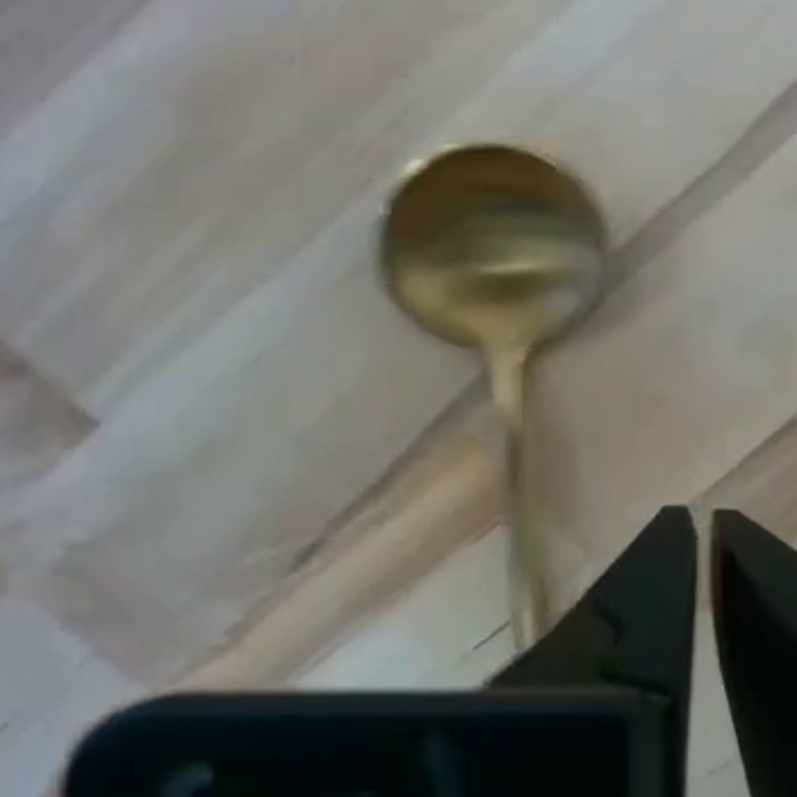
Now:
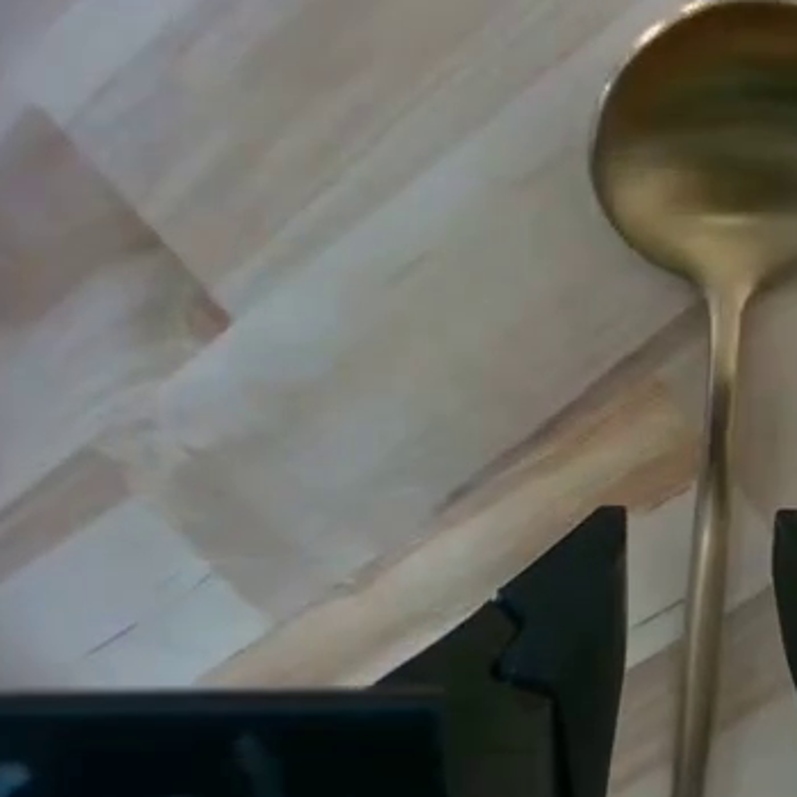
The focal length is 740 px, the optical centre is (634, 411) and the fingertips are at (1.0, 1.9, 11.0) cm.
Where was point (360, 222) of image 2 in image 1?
[205, 332]
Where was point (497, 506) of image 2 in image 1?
[345, 557]
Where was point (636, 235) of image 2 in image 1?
[427, 320]
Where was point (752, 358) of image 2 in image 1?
[535, 407]
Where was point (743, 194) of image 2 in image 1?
[504, 281]
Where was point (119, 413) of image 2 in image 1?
out of view
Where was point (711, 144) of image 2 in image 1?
[470, 247]
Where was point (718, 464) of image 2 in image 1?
[522, 498]
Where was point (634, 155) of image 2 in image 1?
[415, 262]
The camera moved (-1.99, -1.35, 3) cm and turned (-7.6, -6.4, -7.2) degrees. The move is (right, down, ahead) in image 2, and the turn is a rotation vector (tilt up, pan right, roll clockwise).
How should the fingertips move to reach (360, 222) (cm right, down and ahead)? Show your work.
In image 1: (205, 332)
Lens distortion: too large to triangulate
Depth by eye ≈ 11.0 cm
Right of the camera = (x − centre x) × depth ÷ focal length = (360 − 634) × 11.0 ÷ 740 = -4.1 cm
Down from the camera = (y − centre y) × depth ÷ focal length = (222 − 411) × 11.0 ÷ 740 = -2.8 cm
From the fingertips = (right, down, depth) − fingertips = (-4.1, -2.8, 11.0) − (1.0, 1.9, 11.0) = (-5.1, -4.7, 0.0) cm
Between the fingers? no
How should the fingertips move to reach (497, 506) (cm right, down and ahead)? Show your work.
In image 1: (345, 557)
Lens distortion: small
Corrected for the turn = (345, 557) rotated by (7.6, 6.4, 7.2) degrees = (431, 424)
Disparity in y = 424 − 506 = -82 px
Pixels from centre = 424 − 411 = 13 px
Depth = (focal length × move down − pixels from centre × move ahead) ÷ disparity = (740 × (-1.35) − 13 × 3) ÷ (-82) = (-999 − 39) ÷ (-82) = -1038 ÷ (-82) = 12.7 cm
Right of the camera = (x − centre x) × depth ÷ focal length = (497 − 634) × 12.7 ÷ 740 = -2.4 cm
Down from the camera = (y − centre y) × depth ÷ focal length = (506 − 411) × 12.7 ÷ 740 = 1.6 cm
From the fingertips = (right, down, depth) − fingertips = (-2.4, 1.6, 12.7) − (1.0, 1.9, 11.0) = (-3.4, -0.3, 1.7) cm
Between the fingers? no
